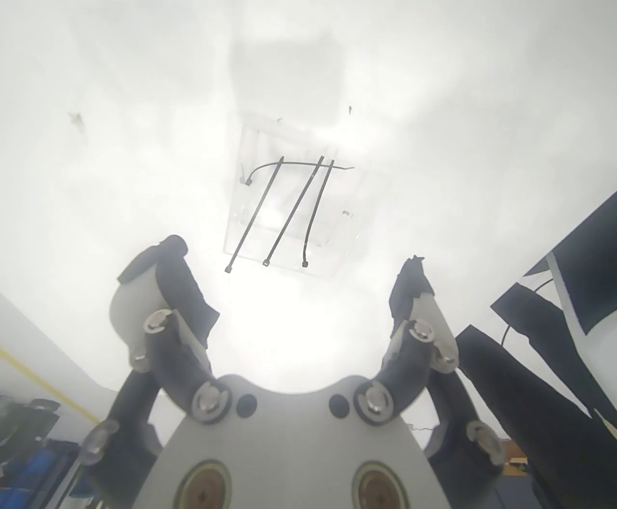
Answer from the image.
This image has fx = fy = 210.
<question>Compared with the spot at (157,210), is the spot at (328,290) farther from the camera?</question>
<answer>yes</answer>
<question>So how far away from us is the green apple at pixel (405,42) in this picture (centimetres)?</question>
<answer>This image doesn't seem to have a green apple in it.</answer>
